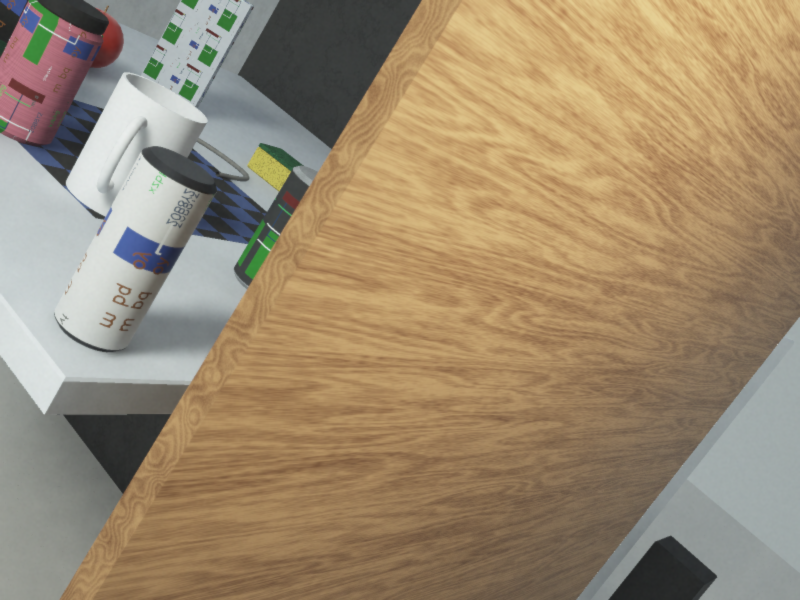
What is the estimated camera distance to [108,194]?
83.1cm

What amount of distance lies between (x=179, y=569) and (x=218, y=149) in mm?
841

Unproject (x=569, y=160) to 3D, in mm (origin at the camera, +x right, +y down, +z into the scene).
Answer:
(108, -89, 594)

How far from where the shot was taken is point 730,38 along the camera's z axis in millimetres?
648

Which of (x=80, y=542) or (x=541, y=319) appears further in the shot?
(x=80, y=542)

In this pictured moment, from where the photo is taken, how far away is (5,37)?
1.145 meters

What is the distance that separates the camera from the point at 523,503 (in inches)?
38.78

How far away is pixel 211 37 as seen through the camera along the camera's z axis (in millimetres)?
1364

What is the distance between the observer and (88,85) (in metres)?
1.208

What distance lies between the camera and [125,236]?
1.933ft

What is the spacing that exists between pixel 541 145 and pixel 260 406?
22.5cm

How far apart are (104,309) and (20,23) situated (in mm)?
388

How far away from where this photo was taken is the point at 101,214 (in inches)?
32.94

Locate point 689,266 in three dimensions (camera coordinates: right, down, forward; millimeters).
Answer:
(275, -32, 888)

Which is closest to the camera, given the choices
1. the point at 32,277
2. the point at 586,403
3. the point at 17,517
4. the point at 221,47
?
the point at 32,277

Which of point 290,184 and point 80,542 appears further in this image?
point 80,542

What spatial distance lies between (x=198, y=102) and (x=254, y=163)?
0.171 m
